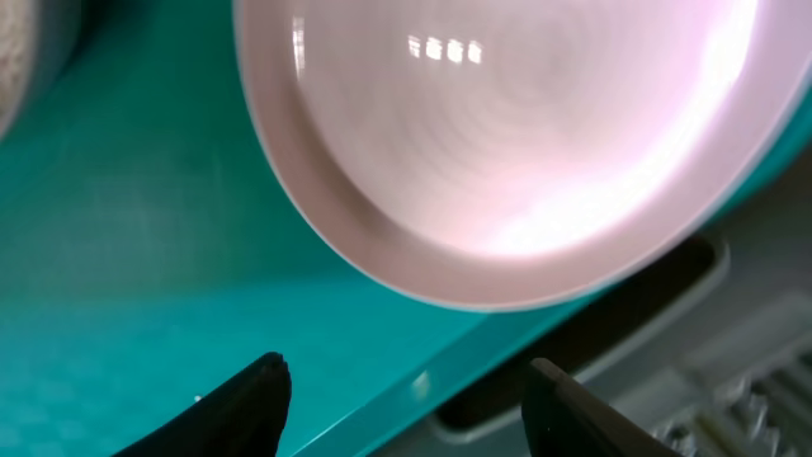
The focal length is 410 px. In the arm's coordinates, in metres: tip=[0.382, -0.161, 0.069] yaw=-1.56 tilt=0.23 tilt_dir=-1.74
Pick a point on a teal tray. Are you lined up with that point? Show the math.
Teal tray: at (173, 277)
Where the gripper would land: (364, 236)
Offset right in the image ≈ -0.071 m
Offset up in the image ≈ -0.014 m
Image right, in the arm's axes = (cos(yaw), sin(yaw)) = (cos(-1.56), sin(-1.56)) = (0.011, -1.000)
Image up, in the arm's axes = (-sin(yaw), cos(yaw)) = (1.000, 0.011)
Move = offset right * image right + offset up * image up = -0.071 * (0.011, -1.000) + (-0.014) * (1.000, 0.011) = (-0.015, 0.071) m
New position = tip + move = (0.382, -0.161) + (-0.015, 0.071) = (0.367, -0.090) m
Distance to move = sqrt((-0.015)^2 + 0.071^2) = 0.073 m
Lined up (within 0.02 m)? 0.073 >= 0.02, so no
